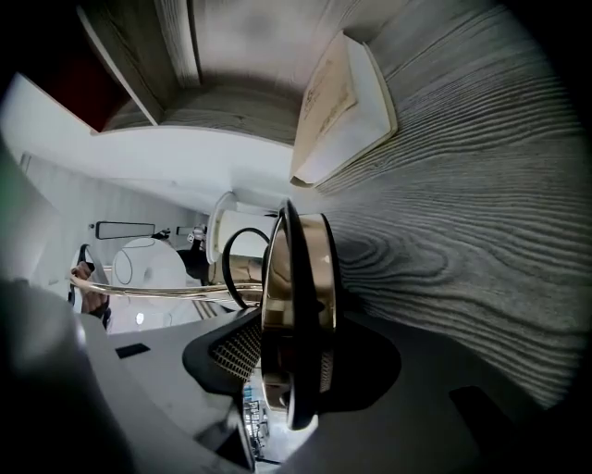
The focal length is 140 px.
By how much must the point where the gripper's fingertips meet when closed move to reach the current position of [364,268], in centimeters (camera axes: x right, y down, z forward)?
(6.4, -2.6, 0.0)

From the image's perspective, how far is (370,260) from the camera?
4.03 inches

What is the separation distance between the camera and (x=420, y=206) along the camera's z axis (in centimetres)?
6.8

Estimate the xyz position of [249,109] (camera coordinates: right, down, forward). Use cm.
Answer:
(-9.4, -25.8, 22.3)

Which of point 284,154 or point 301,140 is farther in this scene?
point 284,154

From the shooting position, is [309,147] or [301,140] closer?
[309,147]

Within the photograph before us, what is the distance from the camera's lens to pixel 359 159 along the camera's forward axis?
127 millimetres

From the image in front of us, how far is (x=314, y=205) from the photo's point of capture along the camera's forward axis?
8.66 inches

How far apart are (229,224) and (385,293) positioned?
0.91 metres

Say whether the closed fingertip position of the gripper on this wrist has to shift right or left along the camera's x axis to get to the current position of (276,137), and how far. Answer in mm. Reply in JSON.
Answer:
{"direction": "left", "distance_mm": 31}

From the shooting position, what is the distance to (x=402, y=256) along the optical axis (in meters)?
0.08

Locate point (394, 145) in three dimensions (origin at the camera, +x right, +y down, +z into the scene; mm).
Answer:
(79, -71, 87)

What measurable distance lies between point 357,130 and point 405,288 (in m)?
0.12

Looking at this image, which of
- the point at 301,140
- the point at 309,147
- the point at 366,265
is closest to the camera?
the point at 366,265

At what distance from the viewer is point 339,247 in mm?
143

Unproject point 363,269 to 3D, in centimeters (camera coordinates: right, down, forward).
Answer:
(5.7, 2.9, 10.7)

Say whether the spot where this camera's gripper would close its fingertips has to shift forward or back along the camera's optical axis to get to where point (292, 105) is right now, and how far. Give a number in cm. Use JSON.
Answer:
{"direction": "forward", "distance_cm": 13.5}

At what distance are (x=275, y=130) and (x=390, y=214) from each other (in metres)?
0.27

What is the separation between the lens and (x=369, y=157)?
0.11 meters

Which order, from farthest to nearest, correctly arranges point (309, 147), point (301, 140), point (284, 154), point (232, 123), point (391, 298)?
1. point (284, 154)
2. point (232, 123)
3. point (301, 140)
4. point (309, 147)
5. point (391, 298)

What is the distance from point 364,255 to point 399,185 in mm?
60

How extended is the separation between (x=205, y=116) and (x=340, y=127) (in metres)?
0.29

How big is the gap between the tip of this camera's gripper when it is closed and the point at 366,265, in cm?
7.1

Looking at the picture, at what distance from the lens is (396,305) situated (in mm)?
74

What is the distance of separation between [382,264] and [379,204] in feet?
0.15

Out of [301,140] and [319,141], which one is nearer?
[319,141]

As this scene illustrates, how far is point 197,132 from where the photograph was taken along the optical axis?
227 mm
